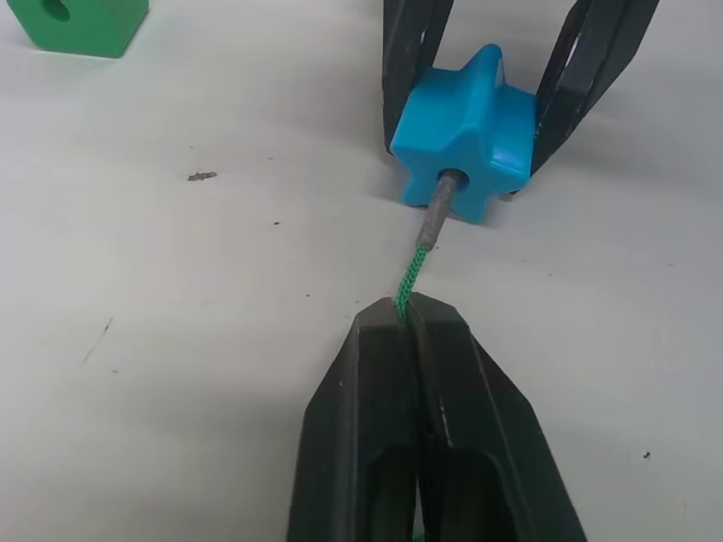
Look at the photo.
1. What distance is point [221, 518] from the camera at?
80 mm
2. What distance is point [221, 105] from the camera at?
131 mm
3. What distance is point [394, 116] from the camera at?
112 mm
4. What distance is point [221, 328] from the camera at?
98 mm
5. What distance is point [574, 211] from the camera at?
118 mm
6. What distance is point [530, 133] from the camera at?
101 mm
